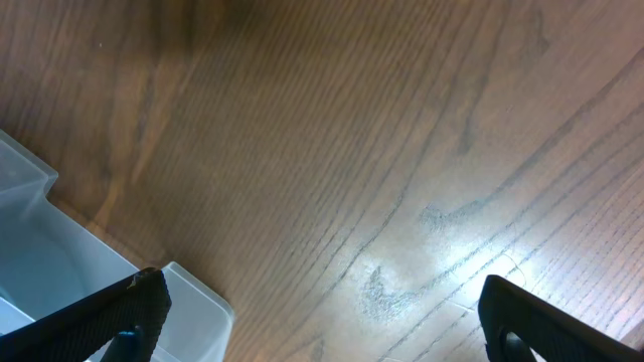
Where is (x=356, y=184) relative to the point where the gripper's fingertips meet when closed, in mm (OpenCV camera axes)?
(26, -32, 129)

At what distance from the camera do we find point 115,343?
0.082 m

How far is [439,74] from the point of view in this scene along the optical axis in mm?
204

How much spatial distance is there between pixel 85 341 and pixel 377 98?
188mm

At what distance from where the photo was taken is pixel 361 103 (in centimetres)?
21.1

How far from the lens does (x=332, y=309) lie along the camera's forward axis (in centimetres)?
24.7

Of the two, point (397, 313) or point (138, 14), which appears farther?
point (397, 313)

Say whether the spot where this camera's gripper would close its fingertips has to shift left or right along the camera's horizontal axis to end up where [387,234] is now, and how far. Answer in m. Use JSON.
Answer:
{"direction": "right", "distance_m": 0.049}

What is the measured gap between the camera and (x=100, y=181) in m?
0.233

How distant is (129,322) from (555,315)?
0.098 meters

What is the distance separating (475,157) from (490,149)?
11 millimetres

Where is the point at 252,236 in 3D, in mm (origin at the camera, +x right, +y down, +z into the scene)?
(-49, 41, 237)

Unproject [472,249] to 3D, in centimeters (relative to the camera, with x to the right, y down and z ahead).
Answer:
(10.8, 5.0, 23.0)

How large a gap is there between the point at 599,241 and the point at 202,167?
279mm

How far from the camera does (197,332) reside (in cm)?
25.4

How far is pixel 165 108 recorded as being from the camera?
0.219m

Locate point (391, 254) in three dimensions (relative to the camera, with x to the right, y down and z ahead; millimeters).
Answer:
(52, 54, 234)

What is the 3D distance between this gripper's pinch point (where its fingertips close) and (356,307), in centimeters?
16.5

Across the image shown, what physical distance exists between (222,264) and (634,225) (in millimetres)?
288

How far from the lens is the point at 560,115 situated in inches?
8.08

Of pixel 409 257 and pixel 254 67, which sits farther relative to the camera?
pixel 409 257

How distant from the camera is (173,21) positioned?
20.5cm

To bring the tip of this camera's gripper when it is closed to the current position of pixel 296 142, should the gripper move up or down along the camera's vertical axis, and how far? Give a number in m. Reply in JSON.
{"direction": "up", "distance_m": 0.060}

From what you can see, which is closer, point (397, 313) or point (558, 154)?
point (558, 154)

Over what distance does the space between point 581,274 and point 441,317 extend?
10.2 centimetres
